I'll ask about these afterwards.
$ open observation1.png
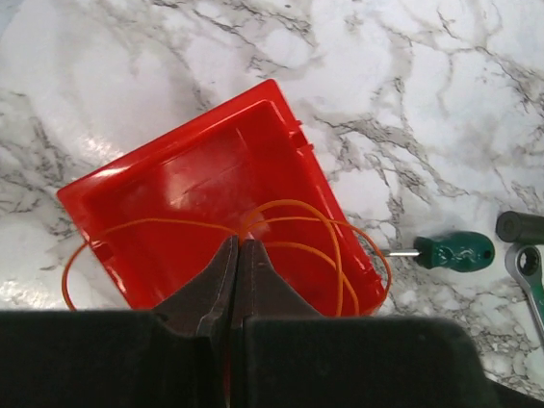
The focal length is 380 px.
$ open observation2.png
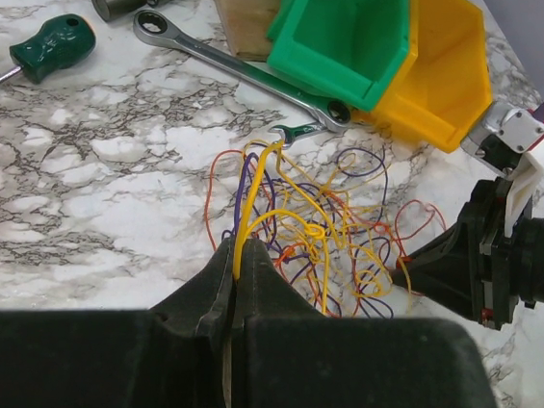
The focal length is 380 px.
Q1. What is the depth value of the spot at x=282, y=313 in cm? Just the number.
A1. 7.9

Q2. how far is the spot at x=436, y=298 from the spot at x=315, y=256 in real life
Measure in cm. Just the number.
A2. 10.9

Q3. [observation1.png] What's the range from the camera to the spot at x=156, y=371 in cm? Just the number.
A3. 3.7

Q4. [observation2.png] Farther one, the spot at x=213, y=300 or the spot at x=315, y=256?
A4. spot at x=315, y=256

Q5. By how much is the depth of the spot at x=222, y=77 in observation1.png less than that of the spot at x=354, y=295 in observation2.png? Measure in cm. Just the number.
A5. 7.8

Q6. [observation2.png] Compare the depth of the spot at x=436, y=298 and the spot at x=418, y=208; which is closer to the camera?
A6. spot at x=436, y=298

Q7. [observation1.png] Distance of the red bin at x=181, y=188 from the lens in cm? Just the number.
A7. 25.6

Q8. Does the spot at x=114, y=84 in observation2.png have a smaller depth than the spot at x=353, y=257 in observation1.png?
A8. no

